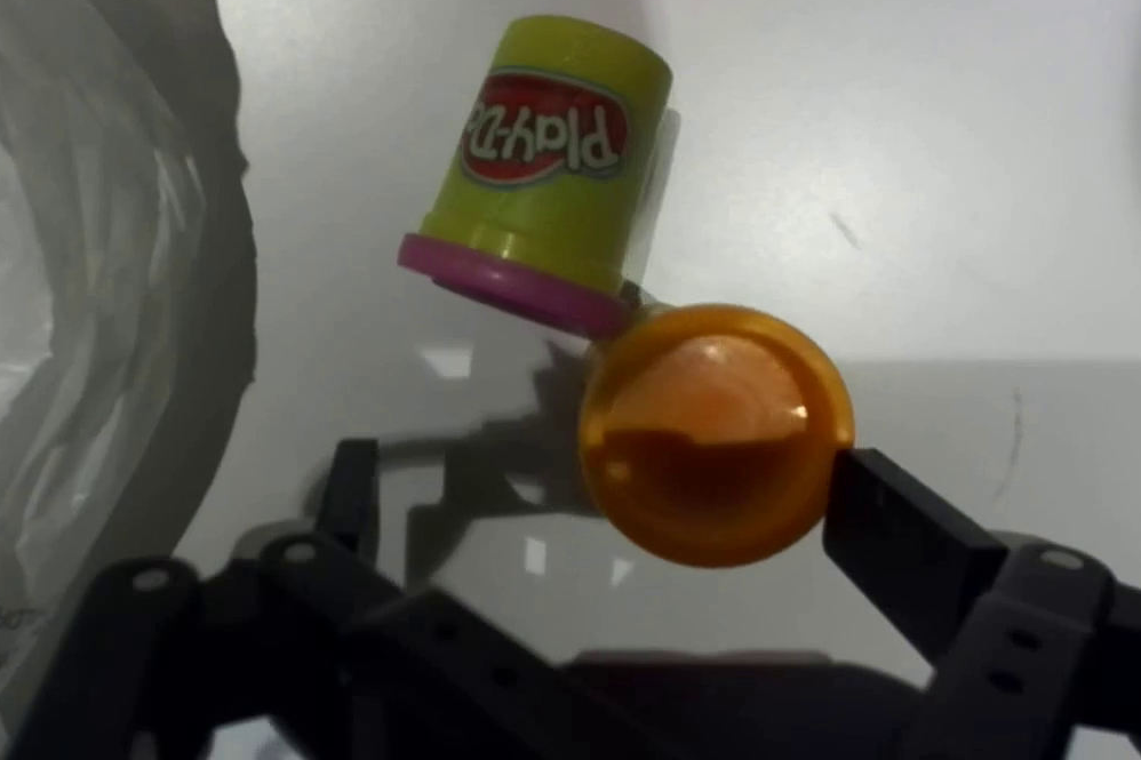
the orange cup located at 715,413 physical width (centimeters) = 4.8
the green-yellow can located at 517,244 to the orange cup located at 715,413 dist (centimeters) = 5.0
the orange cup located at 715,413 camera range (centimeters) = 16.2
